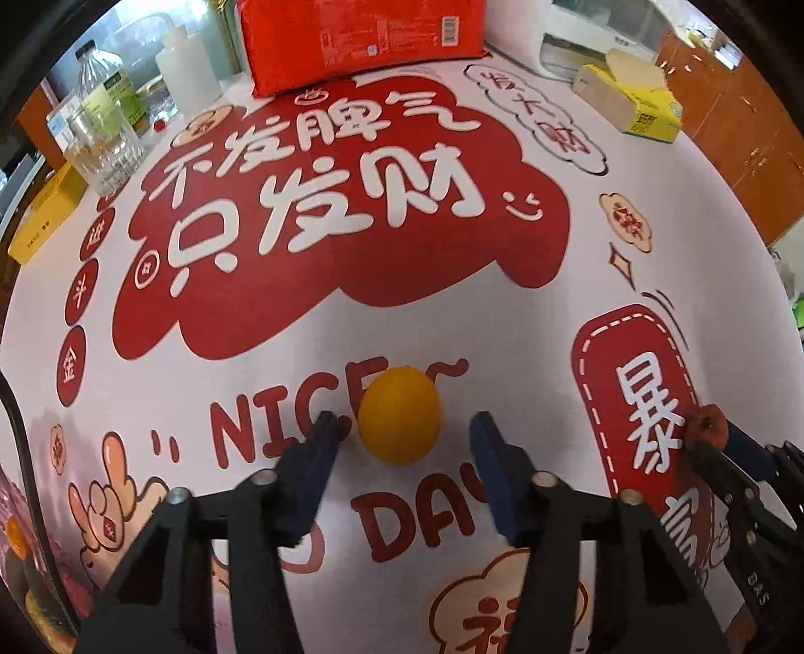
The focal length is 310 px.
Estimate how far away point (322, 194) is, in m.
0.169
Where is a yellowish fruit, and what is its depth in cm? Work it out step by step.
Position in the image: (400, 407)
Opposite edges: (386, 461), (414, 368)
Span in the image = √((414 - 386)² + (461 - 368)²) = 97 px
True span ≈ 3.5 cm
Distance from the camera = focal length × true span / span in the image = 310 × 3.5 / 97 = 11.2 cm
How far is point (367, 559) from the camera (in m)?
0.107
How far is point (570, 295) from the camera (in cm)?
14.9
